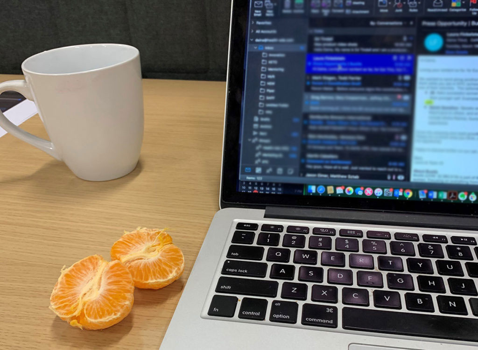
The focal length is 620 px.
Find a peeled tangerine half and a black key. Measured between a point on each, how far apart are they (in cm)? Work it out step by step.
Peeled tangerine half: at (94, 293), depth: about 37.2 cm
Black key: at (247, 287), depth: about 38.5 cm
Difference in the image plane: about 9.2 cm
Depth difference = 38.5 - 37.2 = 1.3 cm
Straight-line distance = sqrt(difference in the image plane^2 + depth difference^2) = sqrt(9.2^2 + 1.3^2) = 9.3 cm
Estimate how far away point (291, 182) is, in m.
0.45
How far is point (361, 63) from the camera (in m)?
0.44
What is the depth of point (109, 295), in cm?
37.0
